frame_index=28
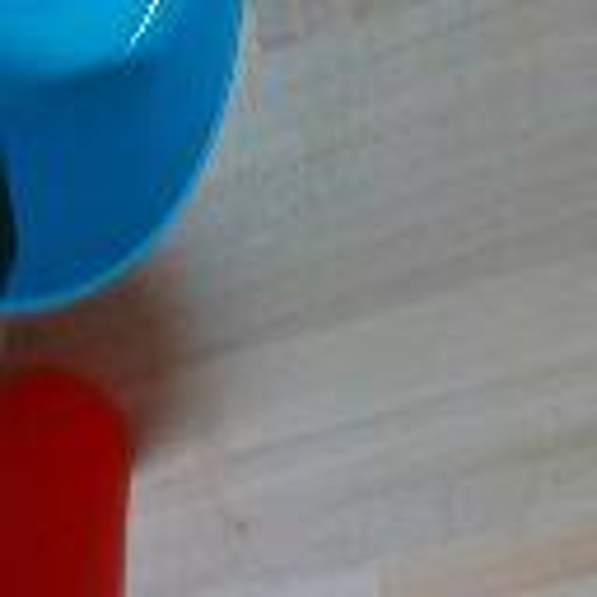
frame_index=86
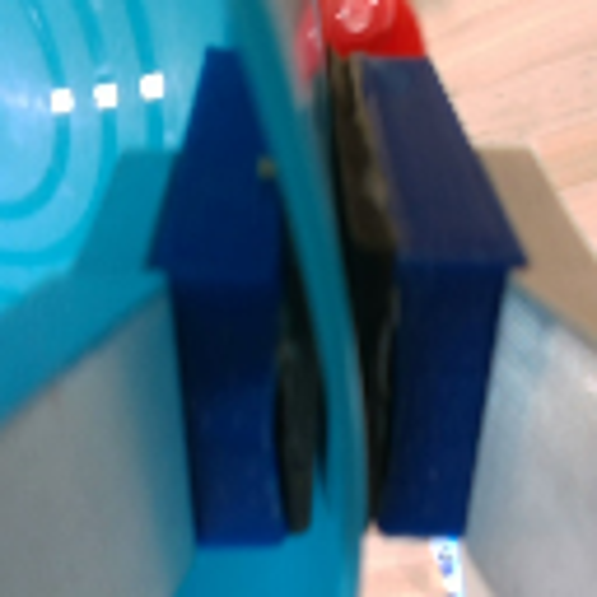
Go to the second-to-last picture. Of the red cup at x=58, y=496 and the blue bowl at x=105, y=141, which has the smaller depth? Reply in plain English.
The blue bowl, I think.
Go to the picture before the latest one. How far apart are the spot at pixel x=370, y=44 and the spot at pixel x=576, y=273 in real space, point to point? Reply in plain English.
Close to 0.08 m.
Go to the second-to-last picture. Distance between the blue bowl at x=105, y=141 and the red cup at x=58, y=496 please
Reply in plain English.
Looks like 0.07 m.
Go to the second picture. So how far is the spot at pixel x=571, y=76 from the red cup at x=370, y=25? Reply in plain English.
That's roughly 0.13 m.
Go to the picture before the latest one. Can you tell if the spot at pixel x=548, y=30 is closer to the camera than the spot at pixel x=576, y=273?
yes
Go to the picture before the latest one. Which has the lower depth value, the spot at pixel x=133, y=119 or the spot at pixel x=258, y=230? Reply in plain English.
The closer one is the spot at pixel x=133, y=119.
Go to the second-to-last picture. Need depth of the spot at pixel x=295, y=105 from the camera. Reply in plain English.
0.15 m or so.
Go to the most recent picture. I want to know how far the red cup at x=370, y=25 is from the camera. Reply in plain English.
0.35 m from the camera.
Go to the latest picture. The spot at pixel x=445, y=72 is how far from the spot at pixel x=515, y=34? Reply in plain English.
Approximately 0.04 m.
